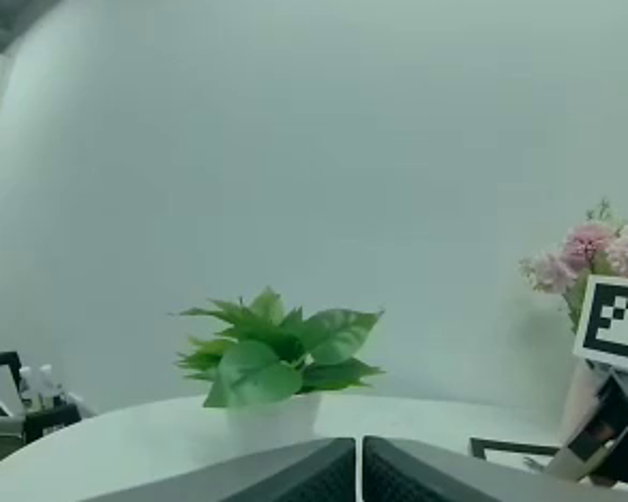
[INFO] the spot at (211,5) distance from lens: 31.4 in.
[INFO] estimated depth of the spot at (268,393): 8.7 in.
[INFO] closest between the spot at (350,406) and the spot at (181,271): The spot at (350,406).
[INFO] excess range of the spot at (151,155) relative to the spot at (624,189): 16.7 in.
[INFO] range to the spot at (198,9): 32.1 in.
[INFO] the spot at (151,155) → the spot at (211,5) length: 17.7 in.
